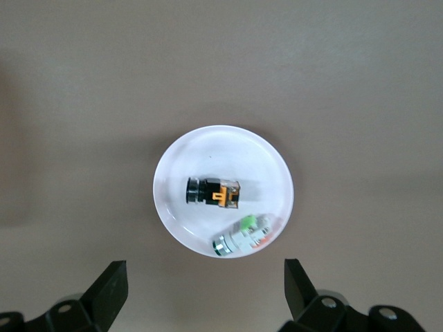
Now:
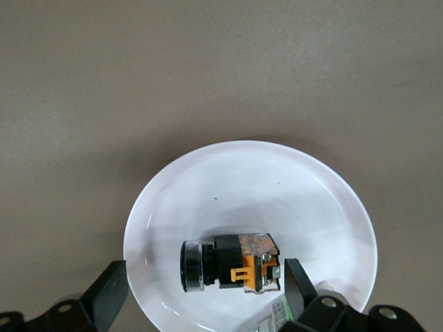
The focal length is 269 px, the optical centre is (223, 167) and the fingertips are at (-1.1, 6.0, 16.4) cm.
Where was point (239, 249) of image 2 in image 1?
[219, 183]
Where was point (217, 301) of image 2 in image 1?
[202, 219]
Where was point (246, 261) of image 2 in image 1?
[222, 190]
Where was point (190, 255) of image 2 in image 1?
[192, 184]
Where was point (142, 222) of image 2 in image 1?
[166, 166]
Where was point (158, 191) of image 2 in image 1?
[177, 149]
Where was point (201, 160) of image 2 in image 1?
[204, 134]
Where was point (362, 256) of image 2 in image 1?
[286, 200]
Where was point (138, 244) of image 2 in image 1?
[161, 177]
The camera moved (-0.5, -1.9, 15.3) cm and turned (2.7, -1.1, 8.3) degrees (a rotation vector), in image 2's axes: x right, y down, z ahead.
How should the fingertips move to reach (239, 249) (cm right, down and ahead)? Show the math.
Same point in image 1: (219, 183)
Lens distortion: small
With the camera's turn undone = (219, 183) rotated by (-2.7, 1.1, -8.3) degrees = (227, 196)
Shift in y = 196 − 249 = -53 px
Pixels from centre = 196 − 167 = 29 px
Depth = (focal length × move down − pixels from centre × move ahead) / shift = (269 × (-1.9) − 29 × 15.3) / (-53) = (-511.1 − 443.7) / (-53) = -954.8 / (-53) = 18.0 cm
Right of the camera = (x − centre x) × depth / focal length = (239 − 223) × 18.0 / 269 = 1.1 cm
Down from the camera = (y − centre y) × depth / focal length = (249 − 167) × 18.0 / 269 = 5.5 cm
From the fingertips = (right, down, depth) − fingertips = (1.1, 5.5, 18.0) − (-1.1, 6.0, 16.4) = (2.2, -0.5, 1.6) cm
Between the fingers? no
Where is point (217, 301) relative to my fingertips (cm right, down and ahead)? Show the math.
Same point in image 1: (202, 219)
Lens distortion: small
With the camera's turn undone = (202, 219) rotated by (-2.7, 1.1, -8.3) degrees = (216, 234)
Shift in y = 234 − 301 = -67 px
Pixels from centre = 234 − 167 = 67 px
Depth = (focal length × move down − pixels from centre × move ahead) / shift = (269 × (-1.9) − 67 × 15.3) / (-67) = (-511.1 − 1025.1) / (-67) = -1536.2 / (-67) = 22.9 cm
Right of the camera = (x − centre x) × depth / focal length = (217 − 223) × 22.9 / 269 = -0.5 cm
Down from the camera = (y − centre y) × depth / focal length = (301 − 167) × 22.9 / 269 = 11.4 cm
From the fingertips = (right, down, depth) − fingertips = (-0.5, 11.4, 22.9) − (-1.1, 6.0, 16.4) = (0.6, 5.4, 6.5) cm
Between the fingers? no
